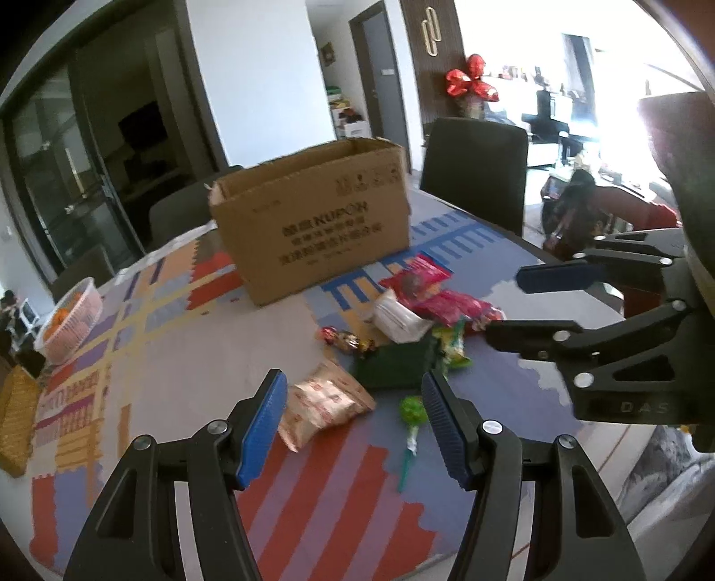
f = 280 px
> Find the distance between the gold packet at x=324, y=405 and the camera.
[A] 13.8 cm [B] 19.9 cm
B
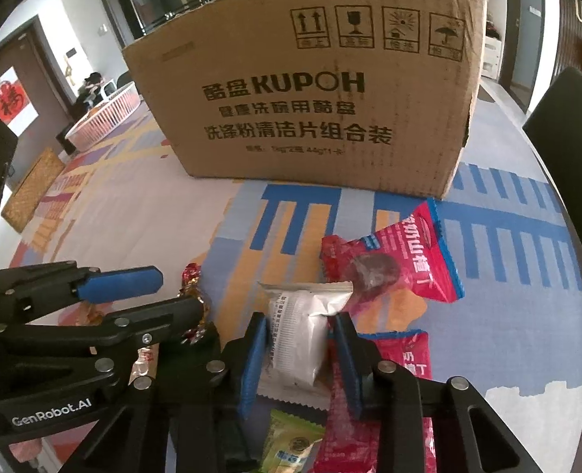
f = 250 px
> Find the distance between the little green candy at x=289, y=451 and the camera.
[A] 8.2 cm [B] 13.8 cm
A
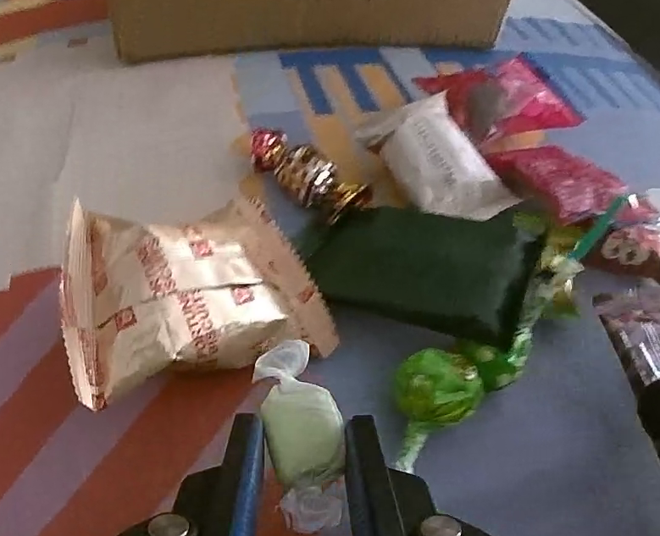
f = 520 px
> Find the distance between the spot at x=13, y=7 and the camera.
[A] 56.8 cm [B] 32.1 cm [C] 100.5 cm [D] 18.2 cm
B
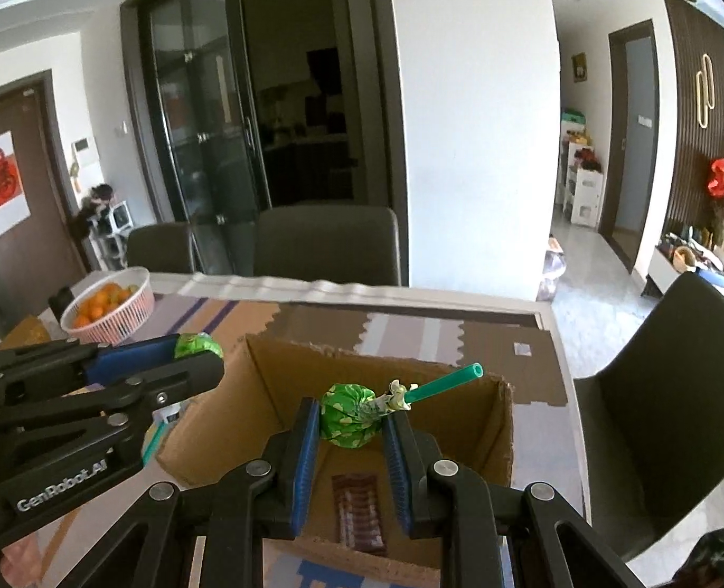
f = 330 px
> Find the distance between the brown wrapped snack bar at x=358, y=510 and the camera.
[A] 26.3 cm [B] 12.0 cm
A
